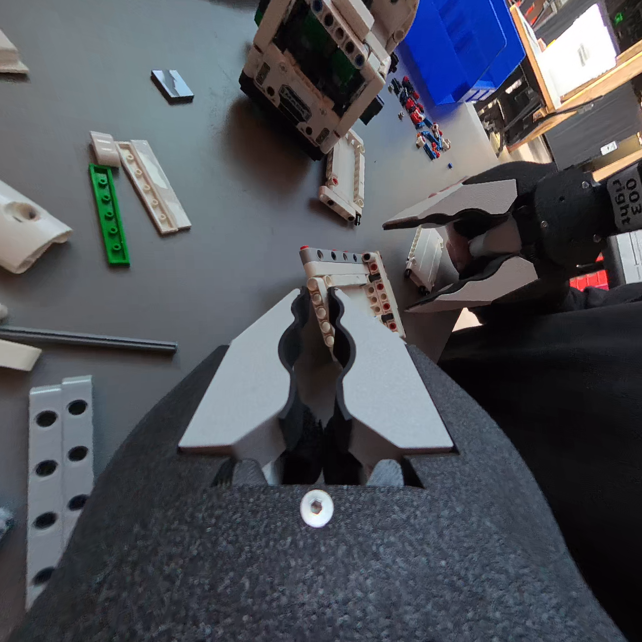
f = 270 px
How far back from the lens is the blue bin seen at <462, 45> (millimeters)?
375mm
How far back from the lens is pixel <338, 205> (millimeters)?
211mm
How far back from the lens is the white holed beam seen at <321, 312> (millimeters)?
149mm
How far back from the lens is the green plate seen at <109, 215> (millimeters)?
123mm
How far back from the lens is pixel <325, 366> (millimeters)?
179mm
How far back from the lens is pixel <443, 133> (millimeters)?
424mm
